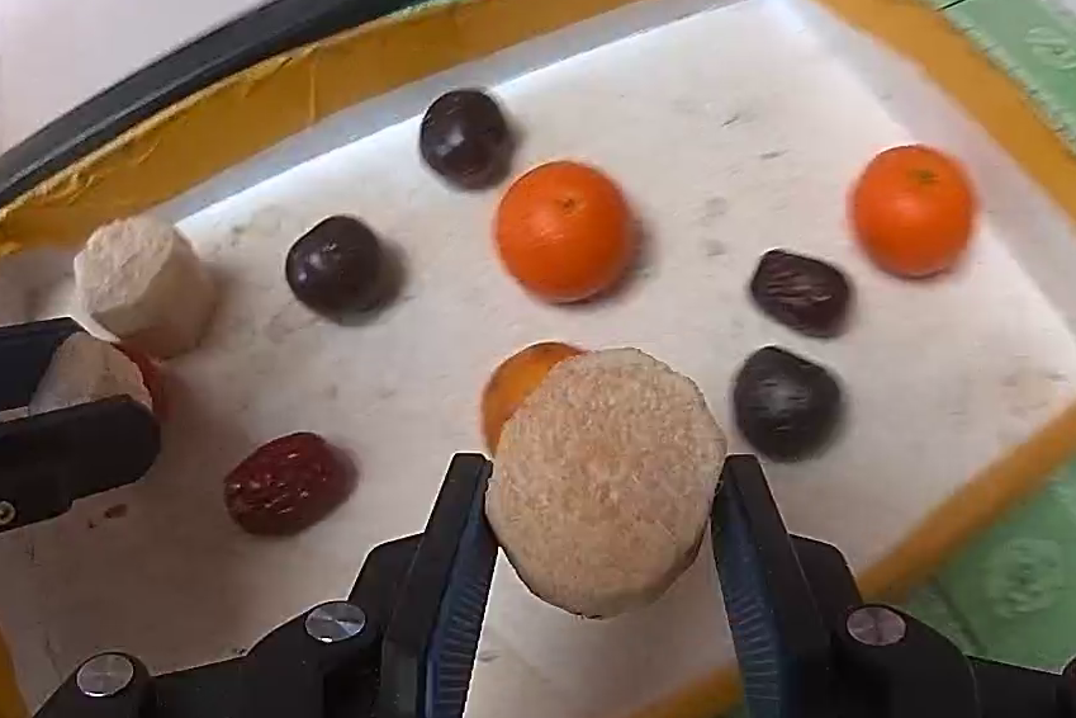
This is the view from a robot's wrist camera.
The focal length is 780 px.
Between the red date at (288, 483) and the paler round tan fruit at (605, 478), which is nearer the lens?
Options: the paler round tan fruit | the red date
the paler round tan fruit
Distance of the tray at (731, 78) from the lens?
Options: 0.148 m | 0.242 m
0.242 m
Looking at the picture, what's the actual width of the paler round tan fruit at (605, 478)?
Options: 0.067 m | 0.030 m
0.030 m
